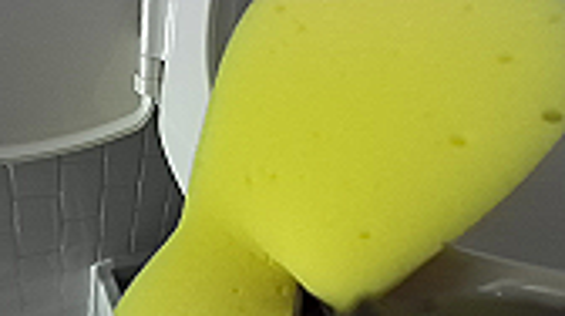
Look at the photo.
Need to know if the spot at pixel x=92, y=257 is further from the camera than the spot at pixel x=75, y=179. Yes
Say the depth of the spot at pixel x=166, y=210. 0.828 m
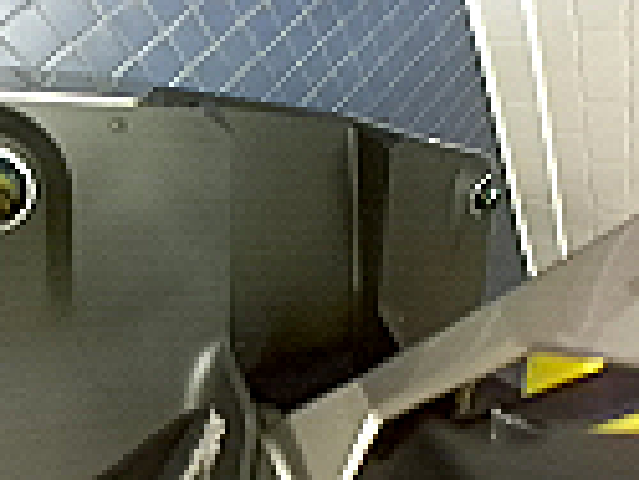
Need to know if the spot at pixel x=385, y=303 is further from the camera than the dark blue tiled floor seen at x=273, y=58. No
Say the depth of the spot at pixel x=421, y=324. 0.574 m
